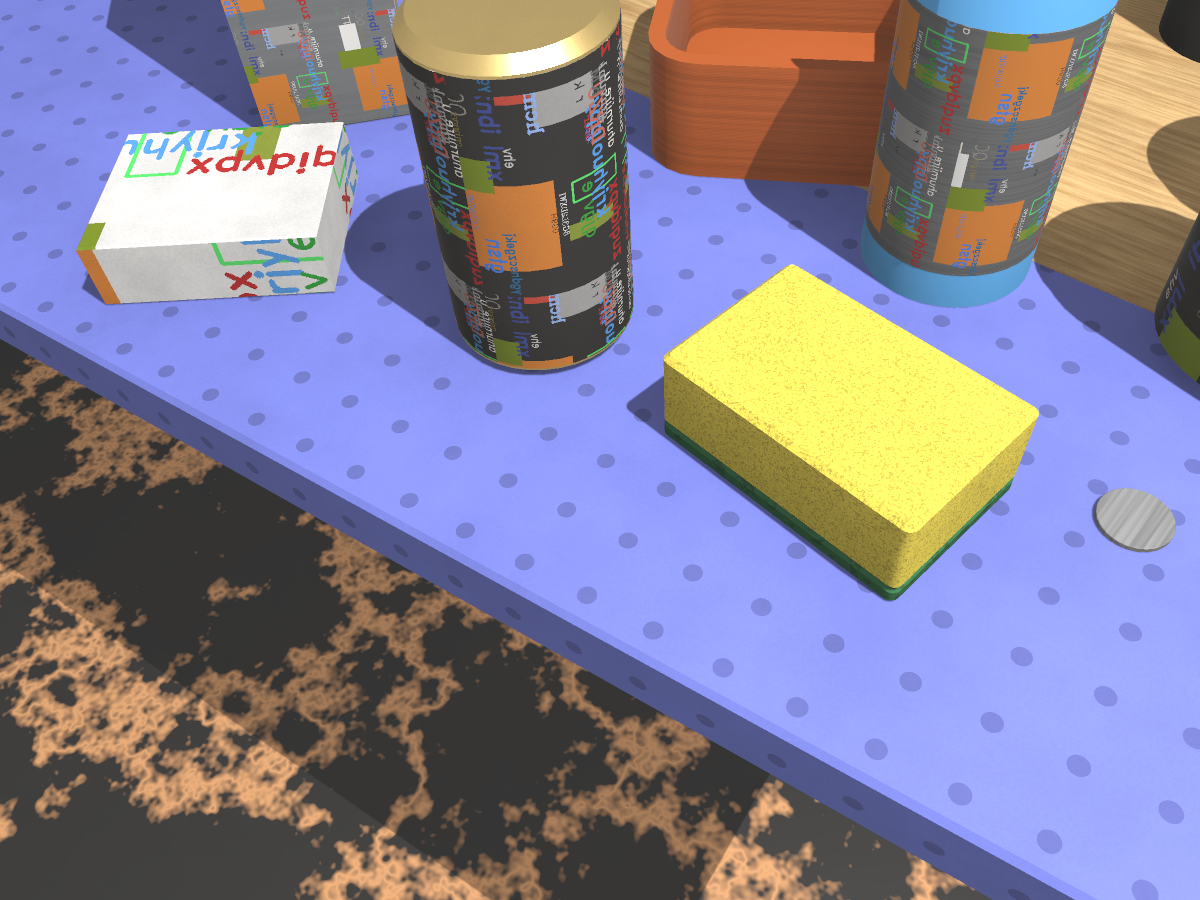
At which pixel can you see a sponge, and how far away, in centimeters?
(845, 426), 30.6 centimeters

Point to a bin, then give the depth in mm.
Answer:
(770,95), 411 mm

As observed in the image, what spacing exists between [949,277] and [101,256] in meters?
0.31

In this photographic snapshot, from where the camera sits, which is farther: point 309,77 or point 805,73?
point 309,77

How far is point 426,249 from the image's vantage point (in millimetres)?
426

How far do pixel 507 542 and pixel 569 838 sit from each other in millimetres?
667

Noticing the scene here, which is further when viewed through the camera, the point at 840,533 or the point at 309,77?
the point at 309,77

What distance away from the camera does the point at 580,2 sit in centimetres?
30.1

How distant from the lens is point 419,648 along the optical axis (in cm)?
105.2

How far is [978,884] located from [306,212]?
1.035 ft

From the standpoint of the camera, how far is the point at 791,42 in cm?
50.1

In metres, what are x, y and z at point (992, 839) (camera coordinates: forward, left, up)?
(0.267, -0.098, -0.098)

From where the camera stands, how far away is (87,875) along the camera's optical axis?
928 mm

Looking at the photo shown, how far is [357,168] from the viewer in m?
0.46

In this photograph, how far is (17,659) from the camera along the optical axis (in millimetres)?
1070

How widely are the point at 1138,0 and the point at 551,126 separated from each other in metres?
0.37

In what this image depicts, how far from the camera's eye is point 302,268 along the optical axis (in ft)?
1.32

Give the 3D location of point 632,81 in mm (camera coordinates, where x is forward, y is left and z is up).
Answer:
(493, -15, 171)

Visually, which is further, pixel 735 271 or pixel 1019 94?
pixel 735 271
